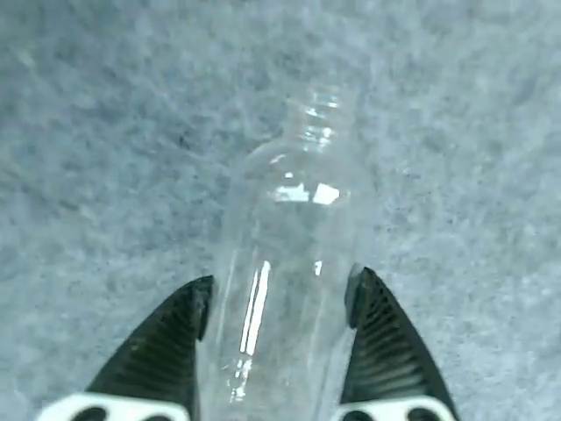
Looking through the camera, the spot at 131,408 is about 7cm away.
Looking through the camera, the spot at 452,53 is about 12cm away.
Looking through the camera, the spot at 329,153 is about 12cm away.
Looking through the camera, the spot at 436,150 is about 13cm away.
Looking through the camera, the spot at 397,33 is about 12cm away.
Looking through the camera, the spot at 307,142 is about 12cm away.
